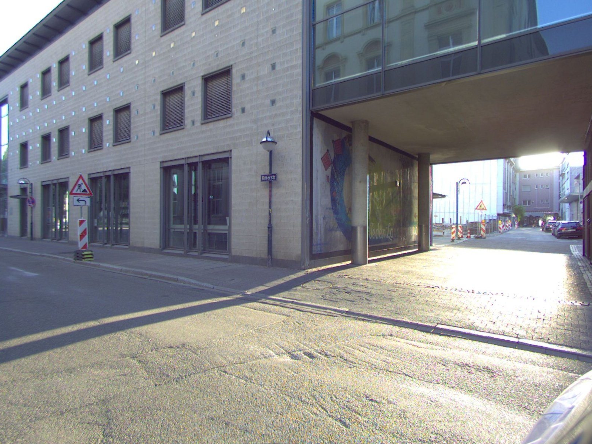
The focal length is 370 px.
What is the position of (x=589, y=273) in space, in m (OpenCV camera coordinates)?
(7.61, 1.27, 10.07)

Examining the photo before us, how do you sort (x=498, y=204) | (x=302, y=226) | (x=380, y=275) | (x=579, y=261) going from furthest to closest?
(x=498, y=204)
(x=579, y=261)
(x=302, y=226)
(x=380, y=275)

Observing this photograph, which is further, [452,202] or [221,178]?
[452,202]

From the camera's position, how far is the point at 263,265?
1035 centimetres

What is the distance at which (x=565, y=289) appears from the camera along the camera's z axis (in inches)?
291

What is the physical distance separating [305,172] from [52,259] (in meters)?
9.74

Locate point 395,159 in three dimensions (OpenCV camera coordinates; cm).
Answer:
(404, -247, 1528)

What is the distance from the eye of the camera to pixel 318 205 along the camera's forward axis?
34.1 feet

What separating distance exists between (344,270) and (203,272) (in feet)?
12.0

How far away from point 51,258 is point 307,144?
1042 cm

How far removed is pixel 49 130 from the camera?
1978cm

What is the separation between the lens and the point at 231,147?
1150 centimetres

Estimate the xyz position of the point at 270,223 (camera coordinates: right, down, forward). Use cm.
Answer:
(-72, 3, 1035)

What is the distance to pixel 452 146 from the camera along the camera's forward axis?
15.8 meters

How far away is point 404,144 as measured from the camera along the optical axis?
15350mm

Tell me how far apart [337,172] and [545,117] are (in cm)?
636

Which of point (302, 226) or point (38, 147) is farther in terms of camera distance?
point (38, 147)

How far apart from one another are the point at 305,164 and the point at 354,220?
8.27 feet

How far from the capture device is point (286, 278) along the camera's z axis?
8.84 meters

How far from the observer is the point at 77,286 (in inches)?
301

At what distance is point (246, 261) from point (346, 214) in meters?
3.46

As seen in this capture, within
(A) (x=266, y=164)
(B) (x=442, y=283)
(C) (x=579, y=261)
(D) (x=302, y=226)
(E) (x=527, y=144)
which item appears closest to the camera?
(B) (x=442, y=283)

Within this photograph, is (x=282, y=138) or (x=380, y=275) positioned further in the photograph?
(x=282, y=138)
